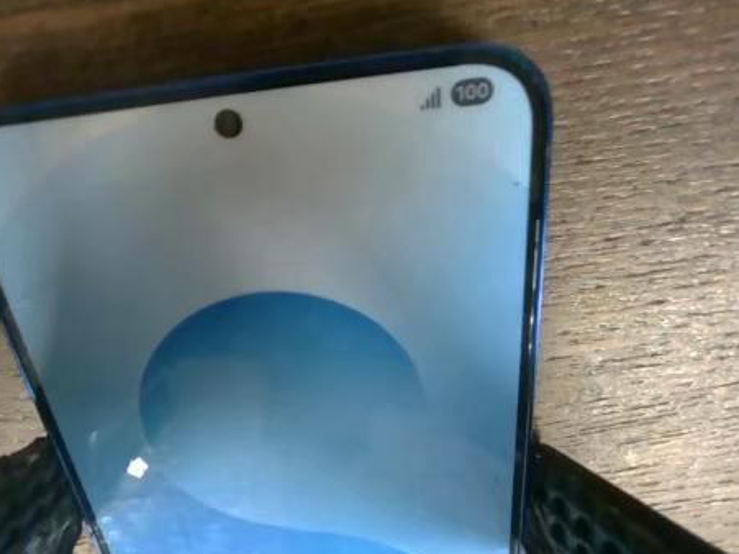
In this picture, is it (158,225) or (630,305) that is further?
(630,305)

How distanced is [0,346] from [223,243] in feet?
0.16

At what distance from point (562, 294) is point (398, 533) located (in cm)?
4.8

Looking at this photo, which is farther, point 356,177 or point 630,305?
point 630,305

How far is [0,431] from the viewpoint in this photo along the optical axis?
0.295ft

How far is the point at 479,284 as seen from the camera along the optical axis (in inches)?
2.87

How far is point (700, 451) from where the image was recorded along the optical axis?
103 mm

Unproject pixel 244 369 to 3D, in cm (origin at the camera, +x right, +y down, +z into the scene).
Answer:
(-1.8, 1.3, 7.5)

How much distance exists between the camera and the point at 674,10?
0.236 feet

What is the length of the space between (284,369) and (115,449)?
31mm

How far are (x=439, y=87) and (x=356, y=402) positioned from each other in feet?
0.15

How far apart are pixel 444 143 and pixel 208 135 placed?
2.8 cm

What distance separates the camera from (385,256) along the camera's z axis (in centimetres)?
7.0

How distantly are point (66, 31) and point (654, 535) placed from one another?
0.317 feet

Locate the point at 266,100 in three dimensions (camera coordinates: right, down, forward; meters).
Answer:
(-0.012, -0.020, 0.061)

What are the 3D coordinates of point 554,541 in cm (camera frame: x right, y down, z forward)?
(2.9, 4.2, 8.8)

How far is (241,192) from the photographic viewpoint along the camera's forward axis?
0.07 meters

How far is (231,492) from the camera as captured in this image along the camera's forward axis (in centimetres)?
8.4

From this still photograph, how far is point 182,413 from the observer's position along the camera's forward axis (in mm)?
77

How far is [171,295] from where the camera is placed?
70 mm
